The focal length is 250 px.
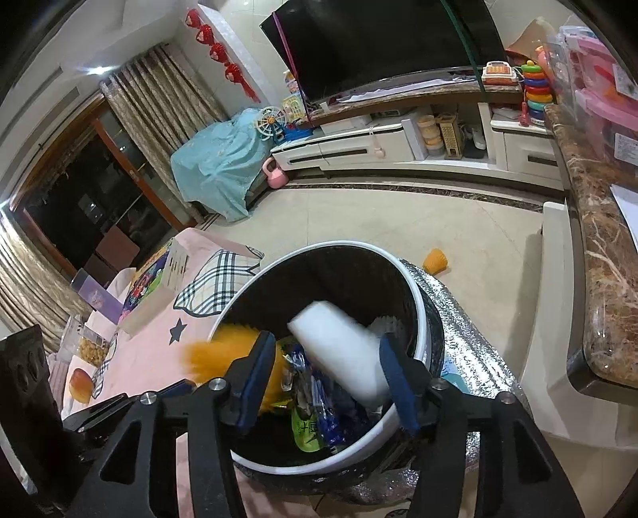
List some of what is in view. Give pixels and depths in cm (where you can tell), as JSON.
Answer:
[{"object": "crumpled wrappers", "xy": [315, 414], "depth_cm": 17.8}, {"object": "white foam block", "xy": [339, 351]}]

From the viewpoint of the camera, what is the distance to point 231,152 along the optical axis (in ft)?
5.489

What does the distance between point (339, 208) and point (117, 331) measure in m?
1.157

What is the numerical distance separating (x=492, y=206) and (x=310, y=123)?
1.095 metres

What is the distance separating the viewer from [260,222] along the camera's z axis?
1656 millimetres

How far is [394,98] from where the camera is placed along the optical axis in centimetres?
84.8

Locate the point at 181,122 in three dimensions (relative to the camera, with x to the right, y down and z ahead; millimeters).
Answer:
(-1538, -1633, 1933)

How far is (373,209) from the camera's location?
44.82 inches

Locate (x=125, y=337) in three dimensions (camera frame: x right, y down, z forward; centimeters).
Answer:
(-46.8, 15.1, 42.4)

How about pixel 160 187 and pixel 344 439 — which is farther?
pixel 160 187

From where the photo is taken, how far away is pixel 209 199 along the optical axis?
188.5 cm

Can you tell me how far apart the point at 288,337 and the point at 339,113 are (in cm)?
124.9

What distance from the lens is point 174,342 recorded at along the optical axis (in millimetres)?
306

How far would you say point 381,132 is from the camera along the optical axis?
101.4 centimetres

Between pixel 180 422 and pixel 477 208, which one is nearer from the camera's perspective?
pixel 180 422

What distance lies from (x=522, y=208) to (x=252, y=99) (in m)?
2.126

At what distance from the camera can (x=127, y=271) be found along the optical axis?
1770mm

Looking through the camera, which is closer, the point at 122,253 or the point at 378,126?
the point at 378,126
